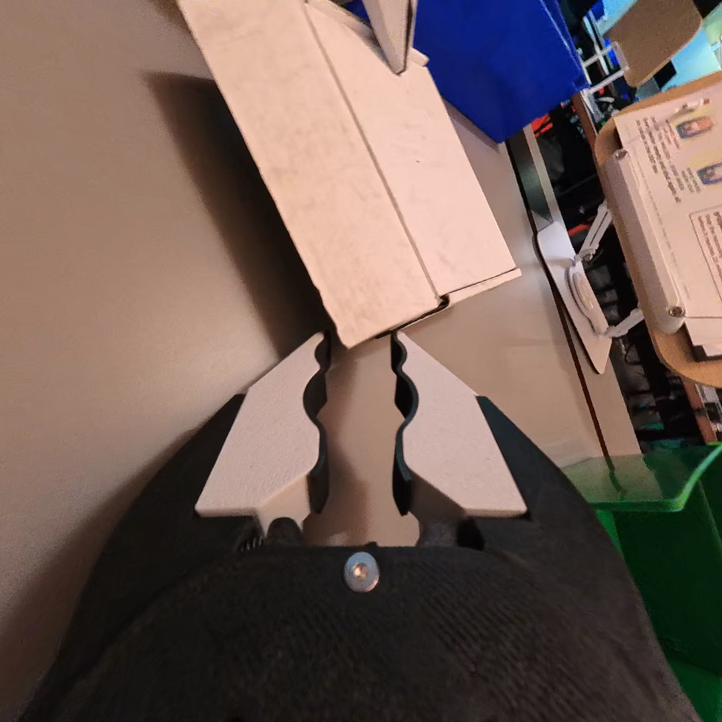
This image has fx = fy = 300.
What's the depth to the spot at pixel <84, 304>?
Options: 23.7 centimetres | 10.3 centimetres | 15.6 centimetres
Answer:
10.3 centimetres
Tell me the distance from the camera to the spot at pixel <337, 426>.
Options: 23.4 centimetres | 35.9 centimetres | 15.2 centimetres | 55.3 centimetres
Answer:
15.2 centimetres
What distance separates the spot at pixel <704, 270> from the camera?
Options: 30.2 centimetres | 48.6 centimetres
Answer:
30.2 centimetres
Tell me how far into the scene the spot at pixel <111, 3> sits, measured from the camera.
Options: 13.5 centimetres | 52.6 centimetres | 26.6 centimetres | 6.8 centimetres
Answer:
13.5 centimetres
Depth check: which is nearer the camera, the spot at pixel <543, 370> or the spot at pixel <70, 133>?
Options: the spot at pixel <543, 370> | the spot at pixel <70, 133>
Answer:
the spot at pixel <70, 133>
